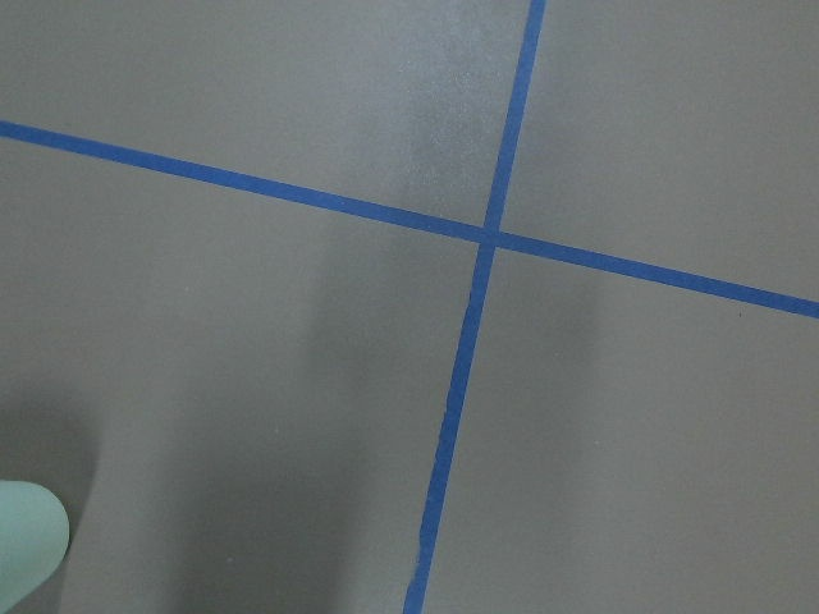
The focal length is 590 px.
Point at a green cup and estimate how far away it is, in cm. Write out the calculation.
Location: (32, 514)
Opposite edges: (34, 485), (34, 589)
Size in pixels = 589 - 485 = 104 px
Actual size ≈ 5.2 cm
Depth = focal length · actual size / size in pixels = 590 · 5.2 / 104 = 29.5 cm
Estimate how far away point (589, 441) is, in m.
0.352
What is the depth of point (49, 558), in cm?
30.1
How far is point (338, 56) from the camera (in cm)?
38.6
